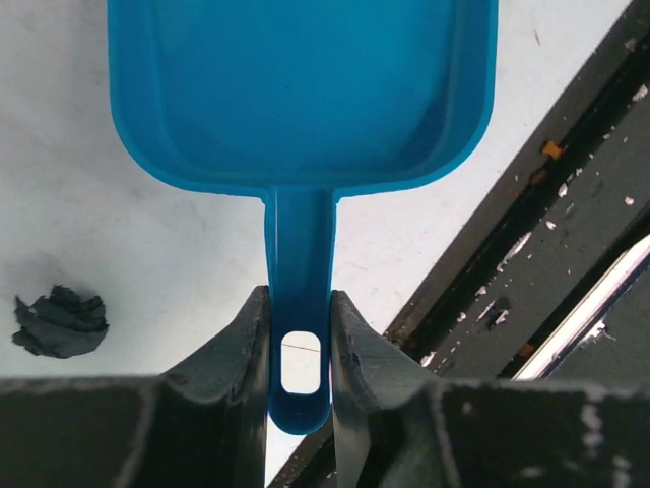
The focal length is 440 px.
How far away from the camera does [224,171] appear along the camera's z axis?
14.6 centimetres

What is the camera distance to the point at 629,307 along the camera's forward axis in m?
0.231

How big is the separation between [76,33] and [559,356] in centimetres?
29.2

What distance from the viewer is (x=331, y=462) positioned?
0.263m

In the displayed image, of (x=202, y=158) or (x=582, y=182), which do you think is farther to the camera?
(x=582, y=182)

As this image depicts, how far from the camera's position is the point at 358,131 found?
0.149m

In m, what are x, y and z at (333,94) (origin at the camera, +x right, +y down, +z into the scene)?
(0.003, -0.051, 0.148)

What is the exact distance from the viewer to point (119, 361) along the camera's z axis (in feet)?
0.792

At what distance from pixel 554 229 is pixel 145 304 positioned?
0.216m

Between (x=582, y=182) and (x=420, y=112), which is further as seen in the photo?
(x=582, y=182)

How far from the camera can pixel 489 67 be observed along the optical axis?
0.432 ft

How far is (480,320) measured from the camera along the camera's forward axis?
23.6 cm

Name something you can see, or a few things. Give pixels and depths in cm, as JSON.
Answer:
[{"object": "blue dustpan", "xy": [301, 92], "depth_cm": 14.7}, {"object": "dark crumpled scrap", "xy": [61, 321], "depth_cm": 20.7}]

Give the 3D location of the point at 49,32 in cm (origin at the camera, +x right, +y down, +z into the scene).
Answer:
(-12.7, -9.8, 19.6)

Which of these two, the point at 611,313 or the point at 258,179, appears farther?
the point at 611,313

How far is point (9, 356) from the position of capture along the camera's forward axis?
9.44 inches

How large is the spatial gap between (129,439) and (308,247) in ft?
0.339

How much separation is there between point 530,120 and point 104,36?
204mm
